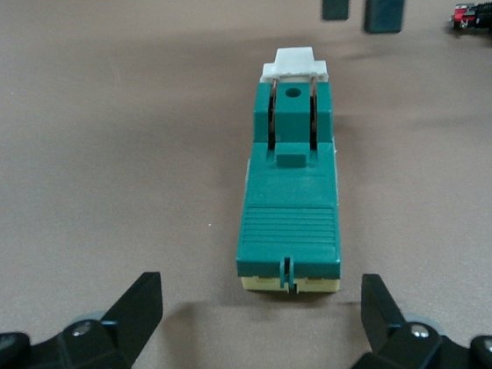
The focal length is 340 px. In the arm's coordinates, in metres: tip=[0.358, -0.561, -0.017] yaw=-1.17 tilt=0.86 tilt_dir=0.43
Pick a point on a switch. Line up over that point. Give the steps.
Switch: pixel (289, 201)
Going straight down, the gripper lands at: (261, 293)
Gap right in the picture ~ 0.015 m
Gap up in the picture ~ 0.025 m
Picture right, in the arm's axes = (cos(yaw), sin(yaw)) = (cos(-1.17), sin(-1.17)) = (0.390, -0.921)
Picture up, in the arm's axes = (-sin(yaw), cos(yaw)) = (0.921, 0.390)
Move = gap right * picture right + gap up * picture up = 0.015 * (0.390, -0.921) + 0.025 * (0.921, 0.390) = (0.029, -0.004) m
Target = tip + move = (0.358, -0.561) + (0.029, -0.004) = (0.387, -0.565) m
Length of the move = sqrt(0.029**2 + (-0.004)**2) = 0.029 m
Lined up to begin with (within 0.02 m)? 0.029 >= 0.02, so no
